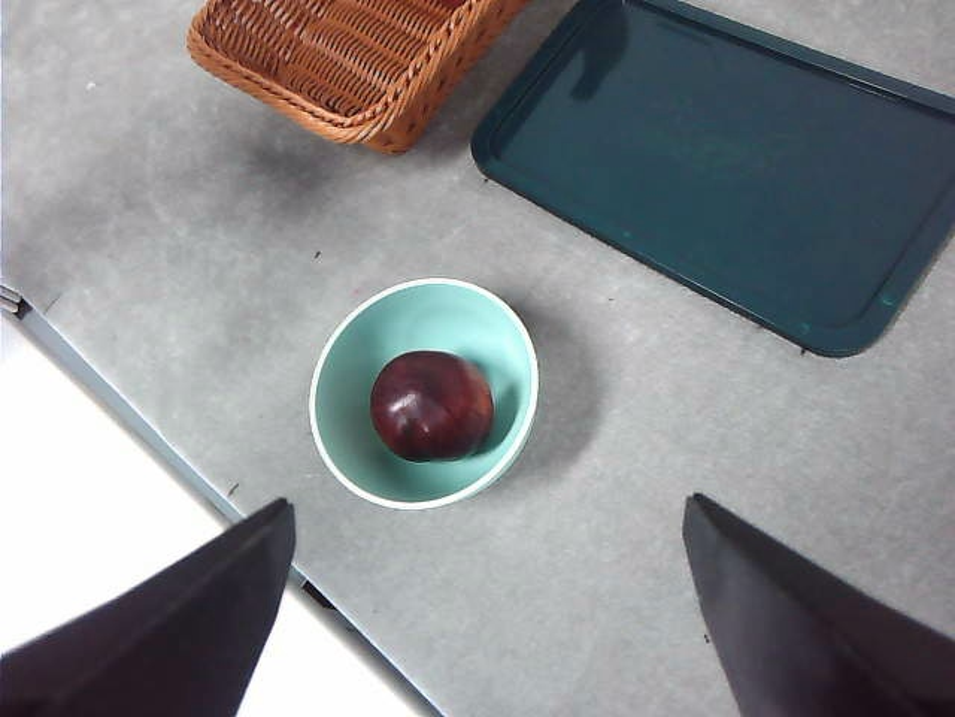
The width of the plum seen at (430, 405) is 6.4 centimeters.
Seen from the camera, of the plum seen at (430, 405) and the bowl seen at (449, 317) the further one is the bowl.
The dark green tray seen at (716, 166) is at a depth of 39.1 centimeters.
